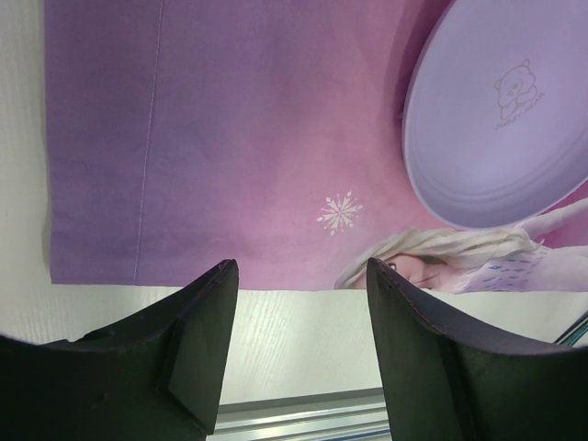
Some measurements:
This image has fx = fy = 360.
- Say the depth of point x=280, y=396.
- 37.3 cm
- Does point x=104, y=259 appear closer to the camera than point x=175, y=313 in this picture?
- no
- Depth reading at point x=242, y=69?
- 19.1 cm
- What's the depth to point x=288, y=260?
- 27.3 cm
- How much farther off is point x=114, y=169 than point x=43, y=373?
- 15.7 cm
